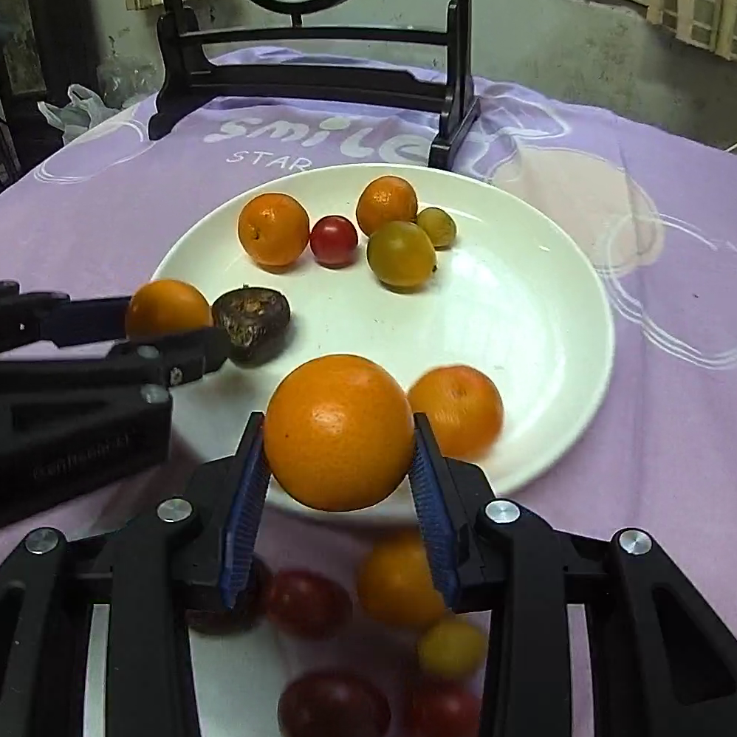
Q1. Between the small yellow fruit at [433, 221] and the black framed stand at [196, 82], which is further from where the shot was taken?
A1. The black framed stand

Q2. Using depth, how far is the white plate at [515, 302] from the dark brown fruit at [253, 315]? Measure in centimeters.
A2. 15.0 centimeters

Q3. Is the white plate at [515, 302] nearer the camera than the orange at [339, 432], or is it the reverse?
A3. The orange

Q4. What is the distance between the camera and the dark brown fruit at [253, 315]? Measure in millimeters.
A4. 228 millimeters

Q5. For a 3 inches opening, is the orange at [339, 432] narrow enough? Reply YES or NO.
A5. YES

